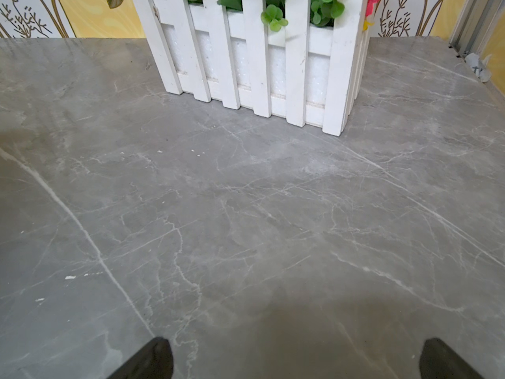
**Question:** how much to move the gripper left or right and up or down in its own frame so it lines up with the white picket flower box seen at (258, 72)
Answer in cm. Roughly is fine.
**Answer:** left: 3 centimetres, up: 8 centimetres

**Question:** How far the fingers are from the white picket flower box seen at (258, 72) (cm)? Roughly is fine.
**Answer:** 22 centimetres

